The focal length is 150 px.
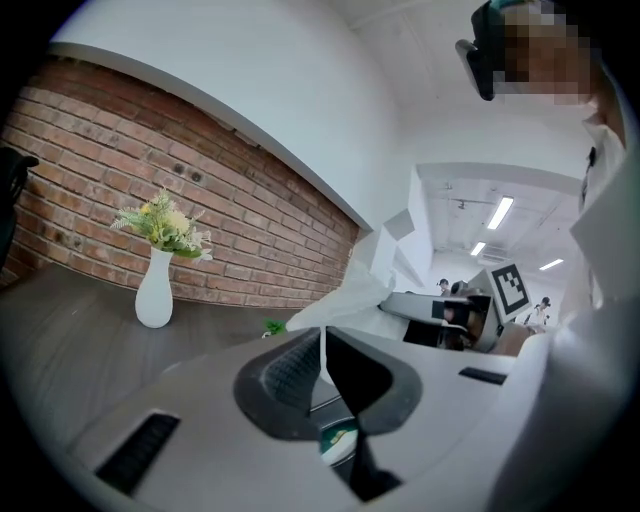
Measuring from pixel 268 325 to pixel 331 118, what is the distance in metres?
0.948

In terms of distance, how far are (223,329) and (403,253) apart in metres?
1.856

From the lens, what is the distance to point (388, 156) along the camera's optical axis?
109.4 cm

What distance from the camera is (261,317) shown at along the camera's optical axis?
1.923 feet

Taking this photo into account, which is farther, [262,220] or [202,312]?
[262,220]

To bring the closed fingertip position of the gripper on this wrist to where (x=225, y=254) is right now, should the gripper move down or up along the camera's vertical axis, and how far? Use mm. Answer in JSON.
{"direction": "up", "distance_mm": 62}

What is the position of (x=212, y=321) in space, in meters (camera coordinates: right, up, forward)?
(-0.359, -0.213, 0.409)

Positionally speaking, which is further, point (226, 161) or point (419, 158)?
point (419, 158)

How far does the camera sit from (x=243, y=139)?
18.87 inches

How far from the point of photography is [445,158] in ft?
2.983

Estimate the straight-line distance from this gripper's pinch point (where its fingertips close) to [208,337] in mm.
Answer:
425

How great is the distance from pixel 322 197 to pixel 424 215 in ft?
8.859

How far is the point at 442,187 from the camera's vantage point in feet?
7.132

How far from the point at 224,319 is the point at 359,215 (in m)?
0.895

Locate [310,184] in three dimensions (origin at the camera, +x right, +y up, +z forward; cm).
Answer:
(-6.3, 39.2, 77.2)

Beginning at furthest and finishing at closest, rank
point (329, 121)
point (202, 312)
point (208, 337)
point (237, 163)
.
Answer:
1. point (329, 121)
2. point (237, 163)
3. point (202, 312)
4. point (208, 337)

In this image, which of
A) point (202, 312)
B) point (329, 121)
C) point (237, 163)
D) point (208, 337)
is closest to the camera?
point (208, 337)

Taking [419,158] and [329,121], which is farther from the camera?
[419,158]

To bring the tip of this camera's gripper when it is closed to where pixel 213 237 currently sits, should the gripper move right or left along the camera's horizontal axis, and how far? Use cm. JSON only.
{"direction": "left", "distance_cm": 41.6}

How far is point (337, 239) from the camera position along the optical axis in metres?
1.025

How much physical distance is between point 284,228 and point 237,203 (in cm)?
24.7

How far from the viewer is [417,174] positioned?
44.75 inches

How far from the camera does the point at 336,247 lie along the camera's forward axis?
1.031 m

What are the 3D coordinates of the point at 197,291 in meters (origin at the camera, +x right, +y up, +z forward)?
(-0.477, -0.134, 0.474)

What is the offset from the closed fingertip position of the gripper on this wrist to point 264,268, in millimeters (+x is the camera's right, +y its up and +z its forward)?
(-276, -2, 565)

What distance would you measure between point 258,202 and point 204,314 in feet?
1.585

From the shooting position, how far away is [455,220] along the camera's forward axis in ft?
9.244
